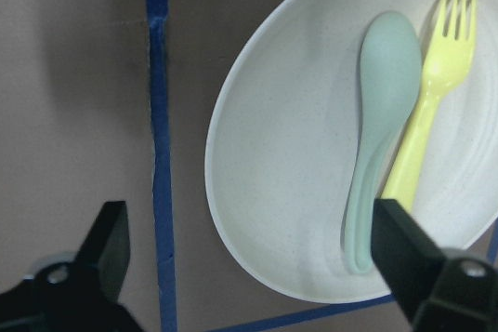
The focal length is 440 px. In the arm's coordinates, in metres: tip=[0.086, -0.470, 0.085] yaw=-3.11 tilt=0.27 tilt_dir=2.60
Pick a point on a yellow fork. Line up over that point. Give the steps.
Yellow fork: at (447, 65)
Going straight down, the gripper lands at: (219, 152)
Offset right in the picture ≈ 0.121 m
Offset up in the picture ≈ 0.033 m
Picture right, in the arm's axes = (cos(yaw), sin(yaw)) = (cos(-3.11), sin(-3.11)) = (-1.000, -0.032)
Picture up, in the arm's axes = (-sin(yaw), cos(yaw)) = (0.032, -1.000)
Move = offset right × picture right + offset up × picture up = 0.121 × (-1.000, -0.032) + 0.033 × (0.032, -1.000) = (-0.120, -0.037) m
Target = tip + move = (0.086, -0.470) + (-0.120, -0.037) = (-0.034, -0.507) m
Distance to move = √((-0.120)² + (-0.037)²) = 0.126 m
Lined up already (within 0.02 m)? 0.126 ≥ 0.02, so no
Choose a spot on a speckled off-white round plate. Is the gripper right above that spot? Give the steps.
Speckled off-white round plate: at (283, 130)
Going straight down, the gripper lands at: (219, 152)
Offset right in the picture ≈ 0.040 m
Offset up in the picture ≈ -0.001 m
Picture right, in the arm's axes = (cos(yaw), sin(yaw)) = (cos(-3.11), sin(-3.11)) = (-1.000, -0.032)
Picture up, in the arm's axes = (-sin(yaw), cos(yaw)) = (0.032, -1.000)
Move = offset right × picture right + offset up × picture up = 0.040 × (-1.000, -0.032) + (-0.001) × (0.032, -1.000) = (-0.040, 0.000) m
Target = tip + move = (0.086, -0.470) + (-0.040, 0.000) = (0.046, -0.470) m
Distance to move = √((-0.040)² + 0.000²) = 0.040 m
Lined up (within 0.02 m)? 0.040 ≥ 0.02, so no
